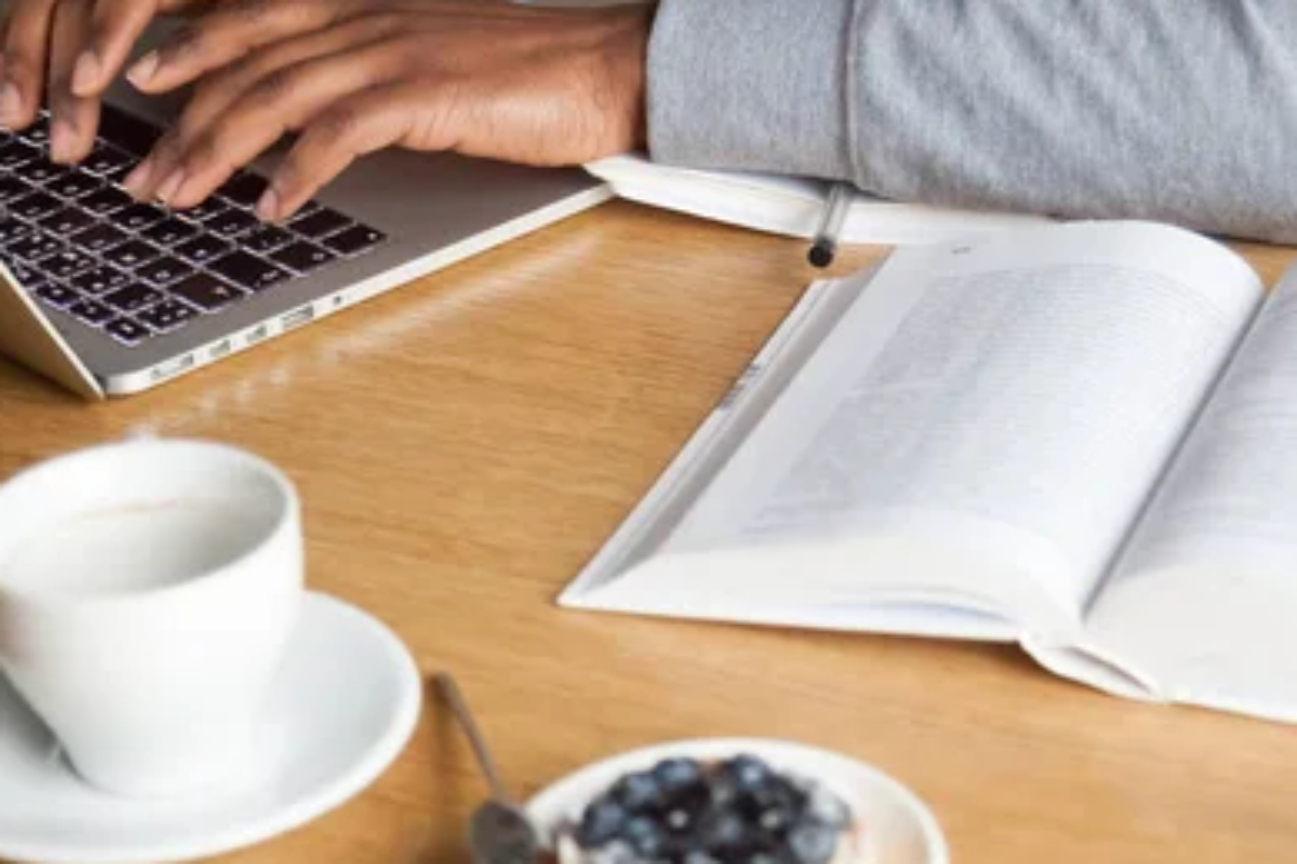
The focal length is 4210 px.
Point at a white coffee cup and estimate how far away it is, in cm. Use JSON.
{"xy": [141, 605], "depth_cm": 117.7}
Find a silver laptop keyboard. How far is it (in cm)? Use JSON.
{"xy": [88, 205], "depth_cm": 161.7}
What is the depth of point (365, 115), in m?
1.589
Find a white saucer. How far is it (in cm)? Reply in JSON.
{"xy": [88, 828], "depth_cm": 122.4}
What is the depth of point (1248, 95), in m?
1.586
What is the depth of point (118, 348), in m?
1.499
